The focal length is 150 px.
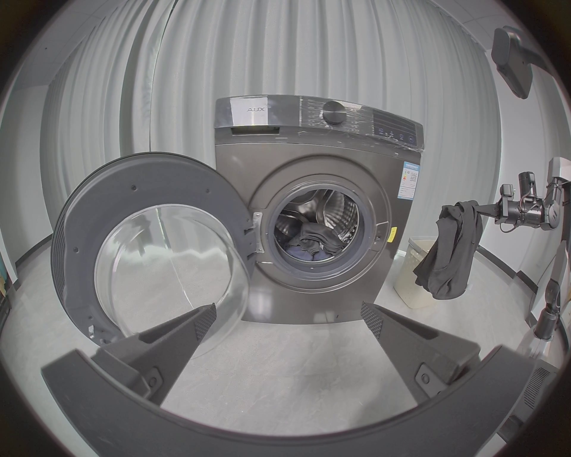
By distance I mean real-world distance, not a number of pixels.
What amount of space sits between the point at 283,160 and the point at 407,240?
1358mm

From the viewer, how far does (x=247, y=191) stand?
39.9 centimetres

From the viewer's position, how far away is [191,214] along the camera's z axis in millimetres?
257

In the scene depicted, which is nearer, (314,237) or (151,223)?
(151,223)

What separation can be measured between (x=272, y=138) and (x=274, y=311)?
2.007 ft

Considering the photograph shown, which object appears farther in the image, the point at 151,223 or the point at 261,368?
the point at 261,368

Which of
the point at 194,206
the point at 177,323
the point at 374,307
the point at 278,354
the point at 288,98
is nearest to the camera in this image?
the point at 177,323

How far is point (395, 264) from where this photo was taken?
1065 millimetres

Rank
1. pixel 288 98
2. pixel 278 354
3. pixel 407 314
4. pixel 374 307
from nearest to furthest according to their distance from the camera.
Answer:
pixel 374 307
pixel 288 98
pixel 278 354
pixel 407 314

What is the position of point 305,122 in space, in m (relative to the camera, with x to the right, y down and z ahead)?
(0.047, -0.247, 0.318)

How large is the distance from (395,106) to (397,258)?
117.6cm

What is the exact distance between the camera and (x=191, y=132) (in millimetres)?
781

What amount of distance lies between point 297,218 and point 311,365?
2.069 ft

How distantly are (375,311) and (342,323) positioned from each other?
727mm

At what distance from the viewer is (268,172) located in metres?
0.378

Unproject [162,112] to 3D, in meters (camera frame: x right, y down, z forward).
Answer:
(-0.786, -0.745, 0.681)

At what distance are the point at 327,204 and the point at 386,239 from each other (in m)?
0.322

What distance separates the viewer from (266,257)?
49.4 cm

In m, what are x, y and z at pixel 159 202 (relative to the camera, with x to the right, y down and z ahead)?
(-0.201, -0.040, 0.204)

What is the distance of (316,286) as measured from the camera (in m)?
0.535

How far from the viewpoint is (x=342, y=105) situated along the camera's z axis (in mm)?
298

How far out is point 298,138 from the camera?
34.1cm

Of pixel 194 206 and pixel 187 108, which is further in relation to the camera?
pixel 187 108
